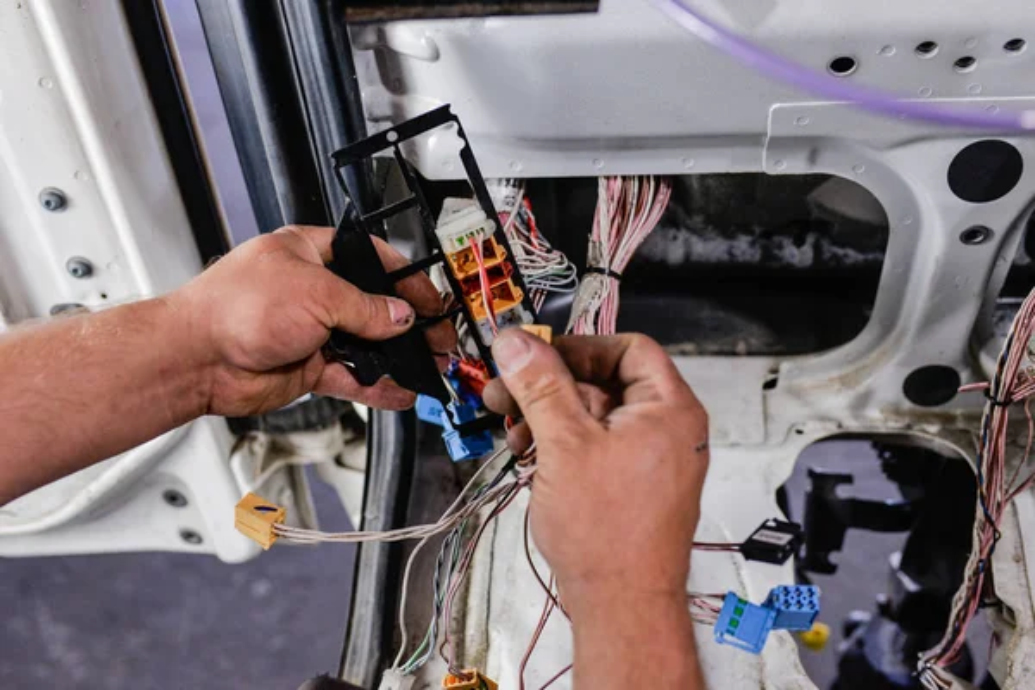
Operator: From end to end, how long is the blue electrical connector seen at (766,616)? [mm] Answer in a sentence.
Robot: Tip to tip, the blue electrical connector seen at (766,616) measures about 60 millimeters.
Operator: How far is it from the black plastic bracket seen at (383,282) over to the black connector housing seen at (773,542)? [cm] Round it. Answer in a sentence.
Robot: From the black plastic bracket seen at (383,282) to the black connector housing seen at (773,542) it is 30 centimeters.
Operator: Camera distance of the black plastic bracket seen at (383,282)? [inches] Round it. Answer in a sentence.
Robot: From the lens, the black plastic bracket seen at (383,282) is about 33 inches away.
